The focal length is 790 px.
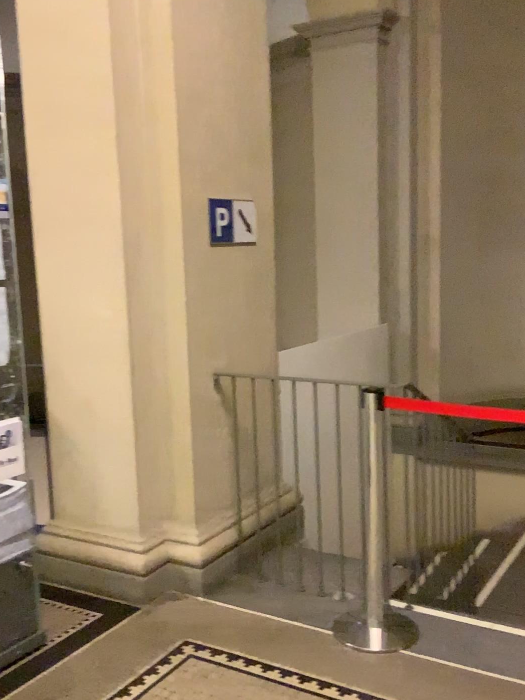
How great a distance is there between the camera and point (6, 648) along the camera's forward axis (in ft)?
10.2

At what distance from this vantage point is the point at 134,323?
11.6 ft

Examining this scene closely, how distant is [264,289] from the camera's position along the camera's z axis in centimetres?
420

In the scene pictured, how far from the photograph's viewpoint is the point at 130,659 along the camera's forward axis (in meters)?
3.06

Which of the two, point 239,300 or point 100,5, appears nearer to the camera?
point 100,5

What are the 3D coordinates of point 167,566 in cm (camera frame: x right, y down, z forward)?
(-44, 101, 372)

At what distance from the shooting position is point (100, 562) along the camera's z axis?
3.73 m

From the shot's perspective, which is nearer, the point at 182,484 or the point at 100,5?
the point at 100,5

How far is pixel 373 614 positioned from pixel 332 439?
741mm

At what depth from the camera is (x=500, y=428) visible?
2.91 metres

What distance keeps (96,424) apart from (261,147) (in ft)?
5.42

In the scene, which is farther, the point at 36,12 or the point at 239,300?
the point at 239,300

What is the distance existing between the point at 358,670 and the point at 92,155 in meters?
2.38

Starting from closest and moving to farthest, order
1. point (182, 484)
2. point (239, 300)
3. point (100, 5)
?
1. point (100, 5)
2. point (182, 484)
3. point (239, 300)

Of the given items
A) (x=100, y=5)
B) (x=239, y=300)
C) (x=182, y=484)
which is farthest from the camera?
(x=239, y=300)

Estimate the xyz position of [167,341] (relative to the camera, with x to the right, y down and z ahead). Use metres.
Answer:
(-0.43, -0.04, 3.56)

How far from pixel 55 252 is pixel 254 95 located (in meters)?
1.30

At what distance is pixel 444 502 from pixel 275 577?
3.04 feet

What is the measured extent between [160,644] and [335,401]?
1227 mm

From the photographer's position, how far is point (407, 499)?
11.7 feet

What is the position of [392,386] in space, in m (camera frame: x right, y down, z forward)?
(0.55, 0.16, 3.37)

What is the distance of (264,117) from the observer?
4.16 m

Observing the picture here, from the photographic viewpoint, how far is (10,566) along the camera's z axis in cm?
313
